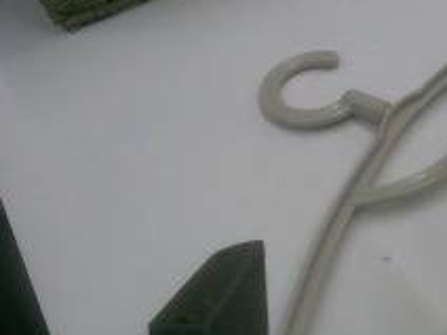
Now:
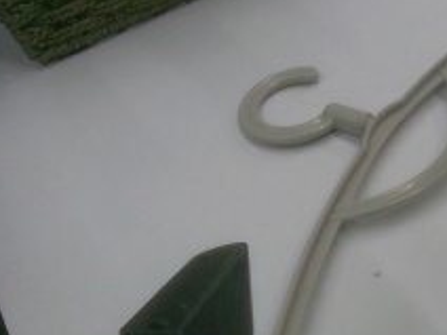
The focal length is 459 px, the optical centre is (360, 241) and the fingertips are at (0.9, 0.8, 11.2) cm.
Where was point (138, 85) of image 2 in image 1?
[160, 57]
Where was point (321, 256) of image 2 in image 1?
[335, 239]
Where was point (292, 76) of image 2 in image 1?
[313, 59]
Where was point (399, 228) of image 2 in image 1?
[410, 216]
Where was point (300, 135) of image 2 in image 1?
[318, 119]
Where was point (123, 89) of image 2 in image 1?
[146, 61]
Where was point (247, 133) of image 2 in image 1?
[267, 114]
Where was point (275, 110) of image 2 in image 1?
[295, 92]
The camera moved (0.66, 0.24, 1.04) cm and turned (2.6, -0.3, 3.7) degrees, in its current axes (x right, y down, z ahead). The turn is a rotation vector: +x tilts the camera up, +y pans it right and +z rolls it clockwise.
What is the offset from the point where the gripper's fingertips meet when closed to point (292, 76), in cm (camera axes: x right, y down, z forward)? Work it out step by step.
Same point in image 1: (313, 59)
Lens distortion: small, but there's too little parallax to triangulate reliably
Estimated depth ≈ 27.3 cm
Right of the camera = (x - centre x) × depth / focal length = (292 - 360) × 27.3 / 459 = -4.0 cm
Down from the camera = (y - centre y) × depth / focal length = (76 - 241) × 27.3 / 459 = -9.8 cm
From the fingertips = (right, down, depth) - fingertips = (-4.0, -9.8, 27.3) - (0.9, 0.8, 11.2) = (-4.9, -10.6, 16.1) cm
If I closed now, would that point be between the fingertips? no
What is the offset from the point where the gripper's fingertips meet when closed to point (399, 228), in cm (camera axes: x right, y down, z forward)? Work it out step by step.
Same point in image 1: (410, 216)
Lens distortion: small
Without the rotation = (410, 216) rotated by (-2.6, 0.3, -3.7) degrees = (411, 234)
Shift in x = 411 - 399 = 12 px
Pixels from centre = 411 - 360 = 51 px
Depth = (focal length × move right - pixels from centre × move ahead) / shift = (459 × 0.66 - 51 × 1.04) / 12 = (302.94 - 53.04) / 12 = 249.9 / 12 = 20.8 cm
Right of the camera = (x - centre x) × depth / focal length = (399 - 360) × 20.8 / 459 = 1.8 cm
Down from the camera = (y - centre y) × depth / focal length = (228 - 241) × 20.8 / 459 = -0.6 cm
From the fingertips = (right, down, depth) - fingertips = (1.8, -0.6, 20.8) - (0.9, 0.8, 11.2) = (0.9, -1.4, 9.6) cm
If I closed now, would that point be between the fingertips? no
